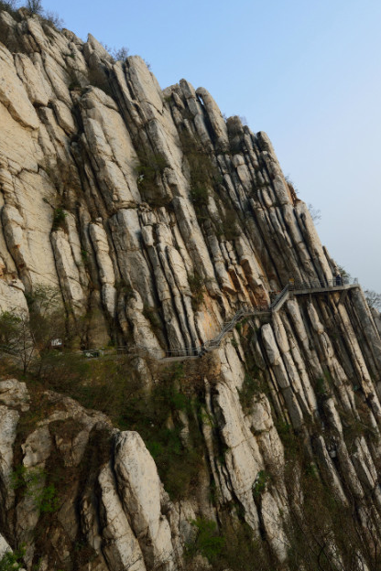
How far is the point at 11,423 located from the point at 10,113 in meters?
25.6

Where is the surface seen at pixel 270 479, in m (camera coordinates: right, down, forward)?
(4.83, 11.35, 21.79)

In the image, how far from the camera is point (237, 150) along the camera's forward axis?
4119 cm

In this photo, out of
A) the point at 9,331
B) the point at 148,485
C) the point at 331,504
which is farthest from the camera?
the point at 331,504

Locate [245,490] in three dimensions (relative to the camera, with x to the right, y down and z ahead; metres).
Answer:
(3.06, 10.96, 19.97)

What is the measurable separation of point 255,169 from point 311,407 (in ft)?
85.2

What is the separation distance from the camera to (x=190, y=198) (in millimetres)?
35325

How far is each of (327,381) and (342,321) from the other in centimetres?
617

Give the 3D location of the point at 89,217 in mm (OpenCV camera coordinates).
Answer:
(-8555, -5949, 29659)

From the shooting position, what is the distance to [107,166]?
3097 centimetres

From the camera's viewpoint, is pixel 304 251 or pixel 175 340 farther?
pixel 304 251

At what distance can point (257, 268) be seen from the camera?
34043 mm

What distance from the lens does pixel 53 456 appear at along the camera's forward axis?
48.7ft

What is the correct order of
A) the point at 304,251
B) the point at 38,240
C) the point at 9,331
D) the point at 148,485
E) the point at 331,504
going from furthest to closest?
the point at 304,251, the point at 38,240, the point at 331,504, the point at 9,331, the point at 148,485

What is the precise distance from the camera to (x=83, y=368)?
19.5 meters

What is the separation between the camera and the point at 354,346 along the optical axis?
1224 inches

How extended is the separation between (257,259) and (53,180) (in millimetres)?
20560

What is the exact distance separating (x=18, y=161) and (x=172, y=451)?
24.1 m

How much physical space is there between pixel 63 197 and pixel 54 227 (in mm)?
3524

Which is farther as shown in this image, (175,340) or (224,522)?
(175,340)

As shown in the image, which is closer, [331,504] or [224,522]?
[224,522]

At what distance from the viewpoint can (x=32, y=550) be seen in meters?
13.3

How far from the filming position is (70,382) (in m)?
18.6
